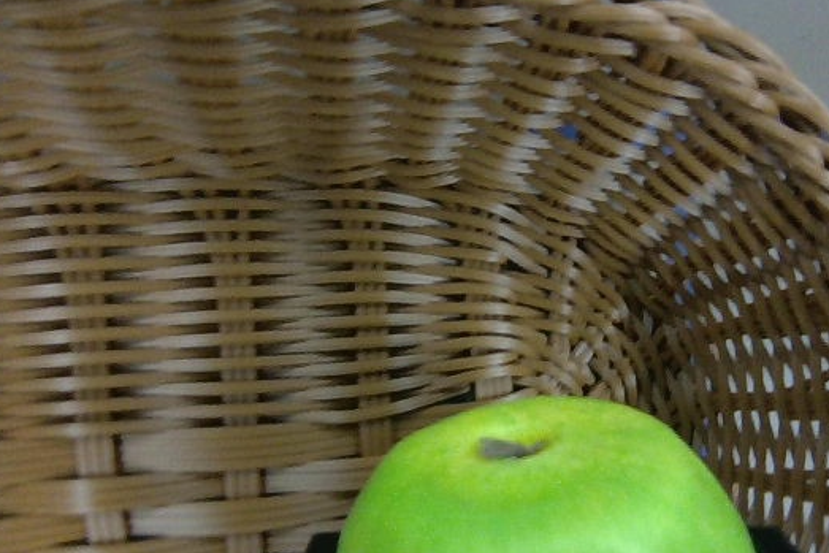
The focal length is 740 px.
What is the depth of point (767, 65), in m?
0.158
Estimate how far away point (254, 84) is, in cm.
16.2
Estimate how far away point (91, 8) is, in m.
0.139
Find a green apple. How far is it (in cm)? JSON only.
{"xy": [542, 531], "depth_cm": 12.3}
